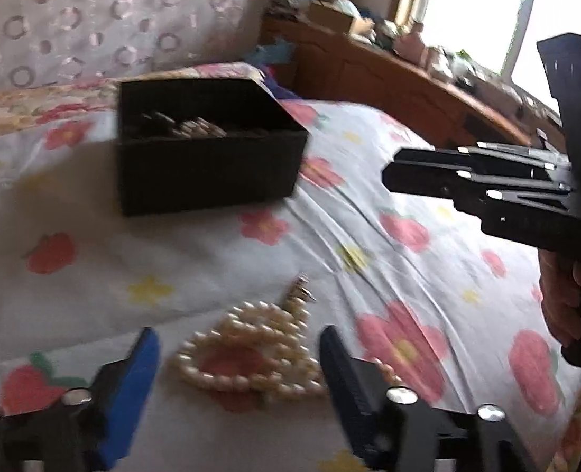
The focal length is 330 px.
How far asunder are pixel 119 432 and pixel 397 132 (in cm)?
47.0

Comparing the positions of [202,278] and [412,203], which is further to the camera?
[412,203]

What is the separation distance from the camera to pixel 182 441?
0.368 ft

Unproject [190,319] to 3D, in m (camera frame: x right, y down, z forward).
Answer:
(-0.051, 0.043, 0.157)

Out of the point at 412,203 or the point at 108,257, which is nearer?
the point at 108,257

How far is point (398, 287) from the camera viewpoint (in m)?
0.21

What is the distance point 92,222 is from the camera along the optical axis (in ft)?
0.61

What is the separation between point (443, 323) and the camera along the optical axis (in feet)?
0.65

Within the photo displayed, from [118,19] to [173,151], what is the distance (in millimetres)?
1933

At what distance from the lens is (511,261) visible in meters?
0.28

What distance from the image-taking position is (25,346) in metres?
0.12

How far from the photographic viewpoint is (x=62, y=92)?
3.019ft

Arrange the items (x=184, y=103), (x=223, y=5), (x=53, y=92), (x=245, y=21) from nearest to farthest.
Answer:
(x=184, y=103), (x=53, y=92), (x=223, y=5), (x=245, y=21)

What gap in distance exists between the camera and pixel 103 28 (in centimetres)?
136.8

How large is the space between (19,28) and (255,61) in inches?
54.92

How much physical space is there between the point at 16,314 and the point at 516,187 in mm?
265

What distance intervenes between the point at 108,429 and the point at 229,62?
2.32 meters

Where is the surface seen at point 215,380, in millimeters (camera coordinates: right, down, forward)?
(-32, 65, 133)

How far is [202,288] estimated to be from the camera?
0.568ft

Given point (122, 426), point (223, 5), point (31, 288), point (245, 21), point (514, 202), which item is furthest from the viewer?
point (245, 21)

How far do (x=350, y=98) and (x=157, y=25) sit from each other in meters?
1.22

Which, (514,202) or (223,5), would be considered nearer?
(514,202)

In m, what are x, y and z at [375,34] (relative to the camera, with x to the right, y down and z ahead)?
(0.546, -1.183, 1.613)
